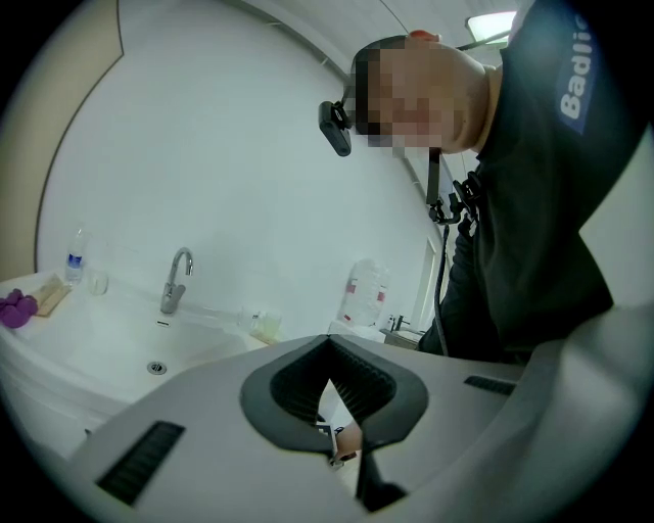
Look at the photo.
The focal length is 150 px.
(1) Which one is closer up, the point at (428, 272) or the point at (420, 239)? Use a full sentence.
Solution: Of the point at (428, 272) and the point at (420, 239), the camera is closer to the point at (420, 239).
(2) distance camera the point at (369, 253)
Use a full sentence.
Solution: From the look of it, the point at (369, 253) is 1.30 m from the camera.
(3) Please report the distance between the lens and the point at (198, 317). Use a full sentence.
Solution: The distance between the camera and the point at (198, 317) comes out to 0.49 m.
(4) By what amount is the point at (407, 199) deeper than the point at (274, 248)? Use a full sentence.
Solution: The depth of the point at (407, 199) exceeds that of the point at (274, 248) by 0.98 m.
